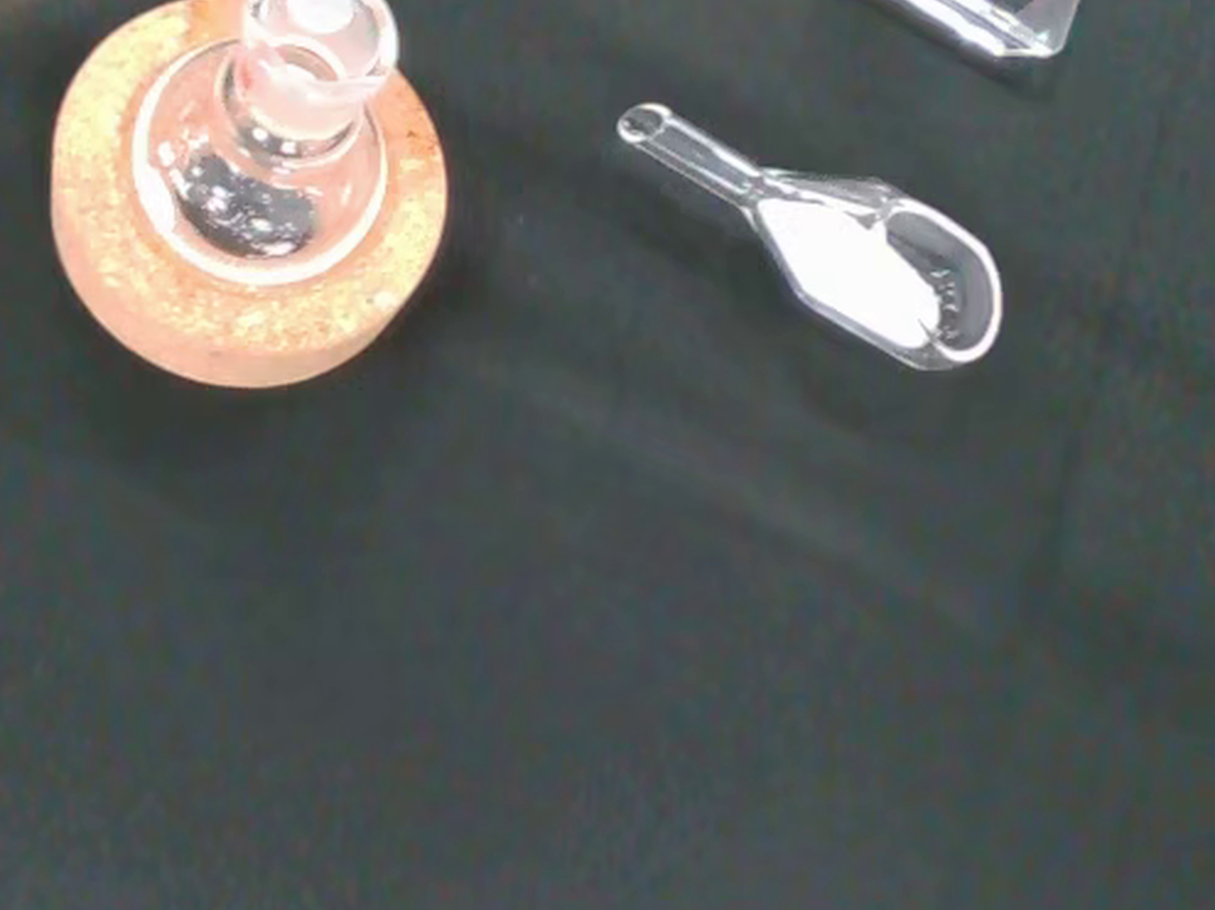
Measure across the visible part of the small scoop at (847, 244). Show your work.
Physical span ≈ 10.8 cm
Opposite edges: (625, 118), (998, 331)
Span in the image = √((998 − 625)² + (331 − 118)²) = 430 px
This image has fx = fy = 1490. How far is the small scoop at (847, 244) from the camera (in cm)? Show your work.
Distance = focal length × physical span ÷ span in the image = 1490 × 10.8 ÷ 430 = 37.4 cm
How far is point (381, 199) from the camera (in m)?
0.31
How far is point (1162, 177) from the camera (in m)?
0.43
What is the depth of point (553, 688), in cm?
33.3
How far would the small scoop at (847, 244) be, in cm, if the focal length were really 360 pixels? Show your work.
Distance = focal length × physical span ÷ span in the image = 360 × 10.8 ÷ 430 = 9.0 cm
